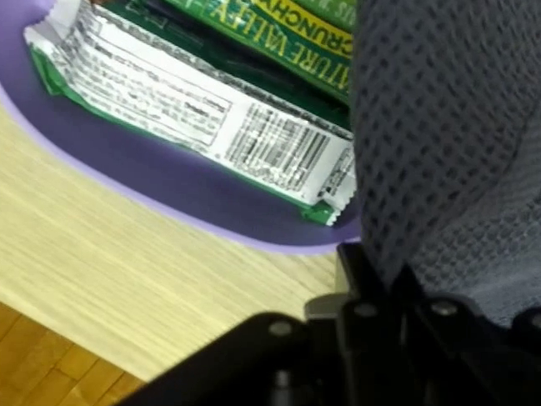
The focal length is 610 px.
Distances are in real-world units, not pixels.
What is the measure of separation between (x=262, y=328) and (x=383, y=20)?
0.09m

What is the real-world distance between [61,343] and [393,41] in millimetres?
1152

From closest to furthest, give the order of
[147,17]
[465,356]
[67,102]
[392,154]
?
1. [465,356]
2. [392,154]
3. [147,17]
4. [67,102]

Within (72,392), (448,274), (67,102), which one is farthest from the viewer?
(72,392)

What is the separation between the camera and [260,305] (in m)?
0.29

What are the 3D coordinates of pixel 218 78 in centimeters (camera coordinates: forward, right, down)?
(21.0, -1.8, -4.3)

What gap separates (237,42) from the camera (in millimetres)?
213

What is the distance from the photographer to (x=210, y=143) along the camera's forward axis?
0.726 ft

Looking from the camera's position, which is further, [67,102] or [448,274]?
[67,102]

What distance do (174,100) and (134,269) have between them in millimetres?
97

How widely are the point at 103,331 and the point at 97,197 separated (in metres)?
0.07

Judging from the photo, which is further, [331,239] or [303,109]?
[331,239]

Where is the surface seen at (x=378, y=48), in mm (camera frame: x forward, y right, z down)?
(166, 29, -42)

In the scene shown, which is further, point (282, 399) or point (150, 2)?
point (150, 2)

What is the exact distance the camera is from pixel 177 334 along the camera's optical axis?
293 mm

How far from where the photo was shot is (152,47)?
0.20 m

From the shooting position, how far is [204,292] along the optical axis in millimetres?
283

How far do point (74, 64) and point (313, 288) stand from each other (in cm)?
14.3

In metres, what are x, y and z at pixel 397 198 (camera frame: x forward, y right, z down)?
(0.159, 0.033, -0.001)

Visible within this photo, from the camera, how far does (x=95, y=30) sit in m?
0.20

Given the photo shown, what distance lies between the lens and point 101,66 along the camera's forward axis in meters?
0.21

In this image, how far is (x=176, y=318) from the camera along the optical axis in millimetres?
289

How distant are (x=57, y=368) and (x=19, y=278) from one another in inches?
40.27
